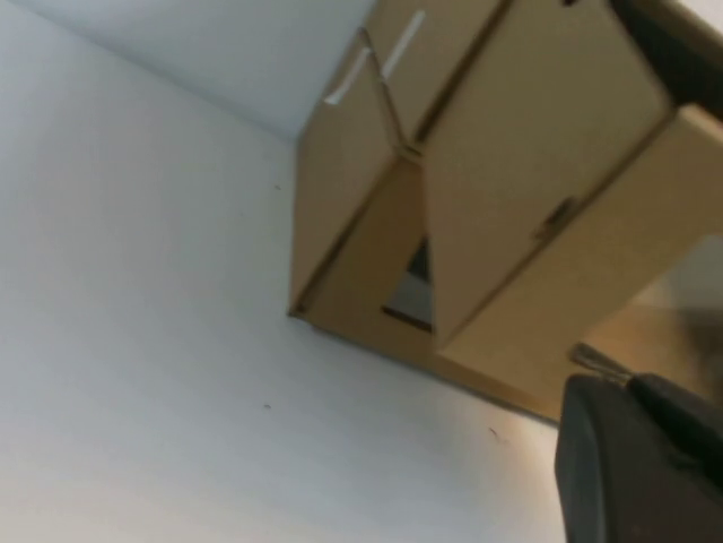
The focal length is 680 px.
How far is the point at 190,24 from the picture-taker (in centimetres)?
68.8

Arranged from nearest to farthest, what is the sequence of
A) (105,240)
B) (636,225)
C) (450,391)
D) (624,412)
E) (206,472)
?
(624,412), (636,225), (206,472), (105,240), (450,391)

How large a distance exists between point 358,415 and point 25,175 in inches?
11.11

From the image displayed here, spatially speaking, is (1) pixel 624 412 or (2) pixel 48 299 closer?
(1) pixel 624 412

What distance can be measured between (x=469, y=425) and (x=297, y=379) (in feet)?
0.479

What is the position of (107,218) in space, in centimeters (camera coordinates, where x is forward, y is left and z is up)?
(48.8, 17.5, 4.4)

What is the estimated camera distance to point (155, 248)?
0.488 metres

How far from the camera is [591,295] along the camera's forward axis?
0.266 m

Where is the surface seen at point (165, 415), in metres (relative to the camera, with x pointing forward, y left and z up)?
(0.375, 0.103, -0.074)

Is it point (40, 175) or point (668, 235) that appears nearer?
point (668, 235)

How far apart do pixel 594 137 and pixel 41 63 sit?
54.0cm

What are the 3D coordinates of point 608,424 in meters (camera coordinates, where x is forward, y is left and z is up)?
(0.097, -0.036, -0.020)

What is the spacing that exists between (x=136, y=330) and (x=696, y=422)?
365mm

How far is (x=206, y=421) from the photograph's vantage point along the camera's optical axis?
387 mm

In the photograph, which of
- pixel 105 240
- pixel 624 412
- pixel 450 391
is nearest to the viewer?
pixel 624 412

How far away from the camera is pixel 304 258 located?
20.45 inches

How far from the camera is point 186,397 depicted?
0.393 metres

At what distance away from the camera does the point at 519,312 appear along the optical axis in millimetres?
273

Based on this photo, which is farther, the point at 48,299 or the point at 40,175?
the point at 40,175

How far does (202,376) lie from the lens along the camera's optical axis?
41.3cm

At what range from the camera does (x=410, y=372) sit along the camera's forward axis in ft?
1.752

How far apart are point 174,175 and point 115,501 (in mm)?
330

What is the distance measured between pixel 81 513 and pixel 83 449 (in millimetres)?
35
